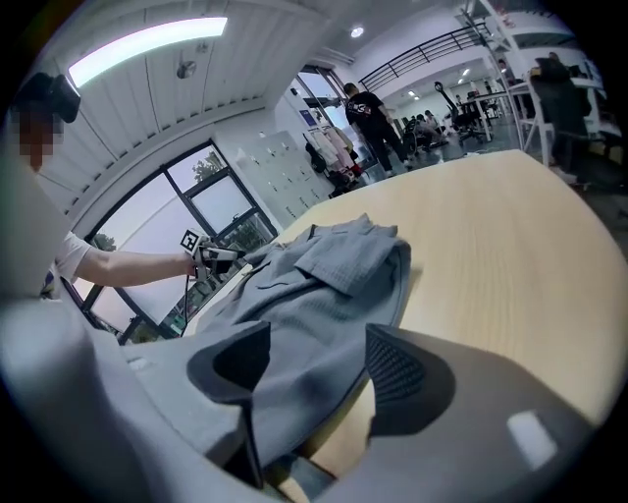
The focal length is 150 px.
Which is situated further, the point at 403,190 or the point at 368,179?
the point at 368,179

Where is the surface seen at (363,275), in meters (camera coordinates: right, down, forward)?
(0.049, 0.024, 0.148)

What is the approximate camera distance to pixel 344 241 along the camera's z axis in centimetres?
18.6

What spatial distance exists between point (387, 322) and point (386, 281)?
48 mm

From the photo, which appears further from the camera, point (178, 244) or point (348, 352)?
point (178, 244)

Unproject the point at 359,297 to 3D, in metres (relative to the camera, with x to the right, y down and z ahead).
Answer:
(0.048, 0.049, 0.156)

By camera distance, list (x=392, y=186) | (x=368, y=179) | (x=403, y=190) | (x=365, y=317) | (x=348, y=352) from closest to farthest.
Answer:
1. (x=348, y=352)
2. (x=365, y=317)
3. (x=403, y=190)
4. (x=392, y=186)
5. (x=368, y=179)

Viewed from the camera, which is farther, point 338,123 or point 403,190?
point 338,123

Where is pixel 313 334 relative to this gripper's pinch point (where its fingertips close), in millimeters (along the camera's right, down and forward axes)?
(4, 36, 42)

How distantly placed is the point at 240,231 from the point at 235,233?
0.308 ft

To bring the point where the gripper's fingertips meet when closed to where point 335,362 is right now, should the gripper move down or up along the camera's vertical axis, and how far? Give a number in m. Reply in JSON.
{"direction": "down", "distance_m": 0.045}

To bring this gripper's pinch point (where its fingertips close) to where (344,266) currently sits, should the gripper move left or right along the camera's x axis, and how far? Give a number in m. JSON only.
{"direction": "right", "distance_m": 0.038}

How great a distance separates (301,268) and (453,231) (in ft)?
0.72

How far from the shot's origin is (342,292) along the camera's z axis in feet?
0.50

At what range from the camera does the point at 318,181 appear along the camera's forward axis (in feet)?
7.92

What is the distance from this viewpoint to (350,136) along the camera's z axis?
4.15m

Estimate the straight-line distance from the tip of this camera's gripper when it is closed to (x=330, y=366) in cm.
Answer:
5.5

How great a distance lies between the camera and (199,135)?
5.348ft

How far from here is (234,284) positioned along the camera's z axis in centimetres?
55.9

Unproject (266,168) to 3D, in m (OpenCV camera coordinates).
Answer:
(-0.698, -1.183, 1.861)

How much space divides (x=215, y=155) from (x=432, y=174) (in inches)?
119.89

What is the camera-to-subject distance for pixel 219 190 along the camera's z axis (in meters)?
2.11

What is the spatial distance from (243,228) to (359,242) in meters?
2.64

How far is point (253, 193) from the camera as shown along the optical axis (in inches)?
90.92

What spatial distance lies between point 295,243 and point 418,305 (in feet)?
1.28

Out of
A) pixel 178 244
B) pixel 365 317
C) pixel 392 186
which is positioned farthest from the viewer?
pixel 178 244

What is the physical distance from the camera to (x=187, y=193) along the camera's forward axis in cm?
178.4
